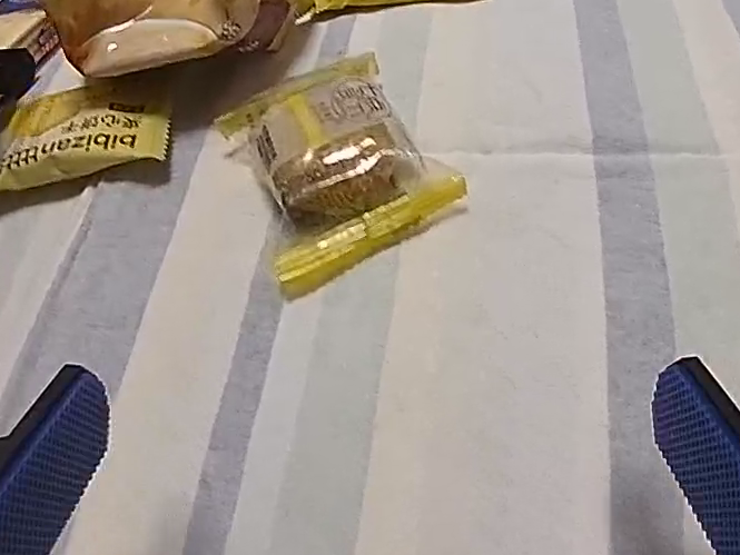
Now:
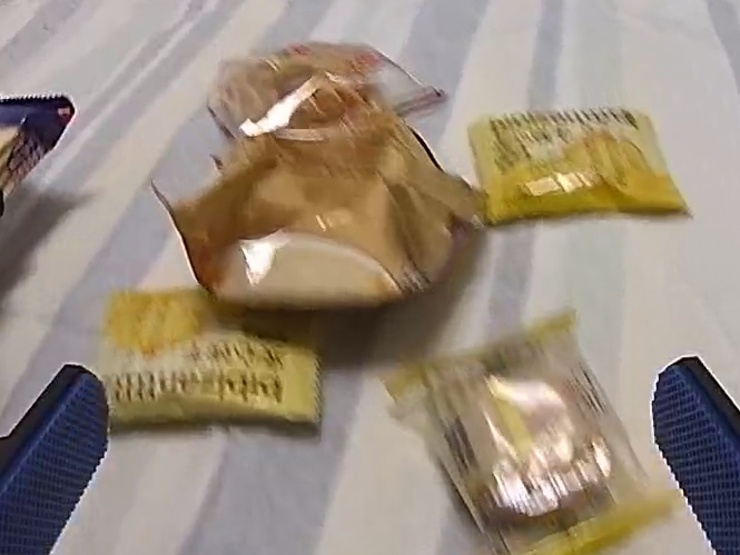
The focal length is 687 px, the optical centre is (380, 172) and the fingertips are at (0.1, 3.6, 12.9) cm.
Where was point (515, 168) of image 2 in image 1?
out of view
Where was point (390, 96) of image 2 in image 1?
out of view
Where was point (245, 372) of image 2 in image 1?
[108, 132]
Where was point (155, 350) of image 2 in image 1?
[40, 132]
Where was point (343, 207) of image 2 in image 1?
out of view
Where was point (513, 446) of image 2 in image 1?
[310, 143]
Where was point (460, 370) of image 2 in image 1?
[271, 99]
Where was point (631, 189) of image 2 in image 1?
out of view
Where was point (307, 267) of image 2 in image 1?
[151, 38]
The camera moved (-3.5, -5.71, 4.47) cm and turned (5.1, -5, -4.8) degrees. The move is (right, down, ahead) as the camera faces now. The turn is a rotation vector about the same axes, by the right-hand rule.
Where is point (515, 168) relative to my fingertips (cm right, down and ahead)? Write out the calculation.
Same point in image 1: out of view, so can't triangulate
Depth: about 24.2 cm
Right of the camera = (x - centre x) * depth / focal length = (515 - 380) * 24.2 / 687 = 4.8 cm
Down from the camera = (y - centre y) * depth / focal length = (168 - 172) * 24.2 / 687 = -0.1 cm
From the fingertips = (right, down, depth) - fingertips = (4.8, -0.1, 24.2) - (0.1, 3.6, 12.9) = (4.7, -3.7, 11.3) cm
Would closing now pinch that exact spot? no
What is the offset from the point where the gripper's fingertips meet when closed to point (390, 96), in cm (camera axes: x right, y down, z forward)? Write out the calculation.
Same point in image 1: out of view, so can't triangulate
Depth: about 24.1 cm
Right of the camera = (x - centre x) * depth / focal length = (390 - 380) * 24.1 / 687 = 0.4 cm
Down from the camera = (y - centre y) * depth / focal length = (96 - 172) * 24.1 / 687 = -2.7 cm
From the fingertips = (right, down, depth) - fingertips = (0.4, -2.7, 24.1) - (0.1, 3.6, 12.9) = (0.3, -6.3, 11.2) cm
Would closing now pinch that exact spot? no
